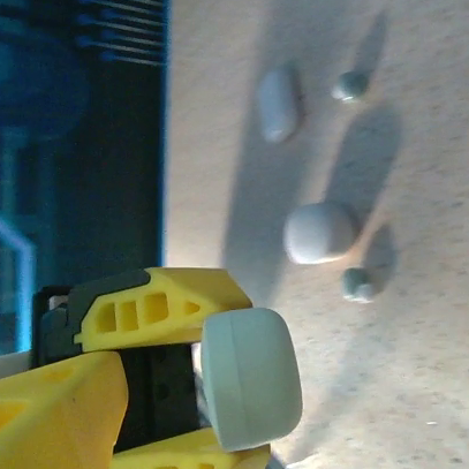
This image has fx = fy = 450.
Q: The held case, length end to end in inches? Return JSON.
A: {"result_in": 1.5}
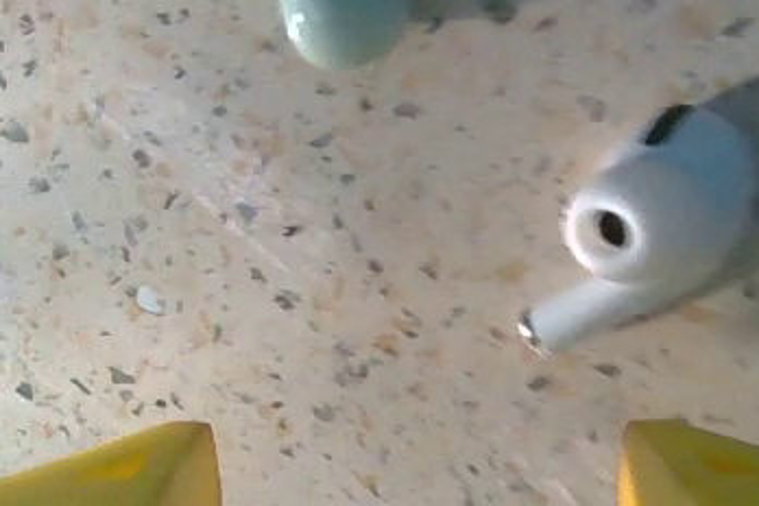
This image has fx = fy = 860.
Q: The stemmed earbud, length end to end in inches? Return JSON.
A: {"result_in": 1.3}
